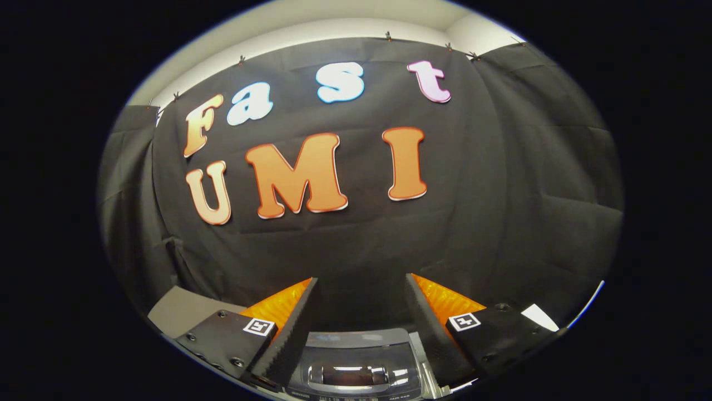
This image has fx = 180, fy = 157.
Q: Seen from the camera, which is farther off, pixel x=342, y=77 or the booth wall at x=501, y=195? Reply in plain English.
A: In terms of distance to the camera, between pixel x=342, y=77 and the booth wall at x=501, y=195 the larger belongs to the booth wall at x=501, y=195.
